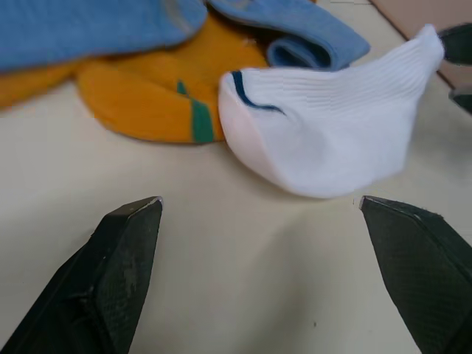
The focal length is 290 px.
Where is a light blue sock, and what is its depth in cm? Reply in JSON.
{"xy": [320, 42], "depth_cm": 16.3}
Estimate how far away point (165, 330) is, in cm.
9.0
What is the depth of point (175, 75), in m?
0.136
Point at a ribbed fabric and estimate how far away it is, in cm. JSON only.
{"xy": [335, 134], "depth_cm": 15.2}
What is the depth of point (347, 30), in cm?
20.4
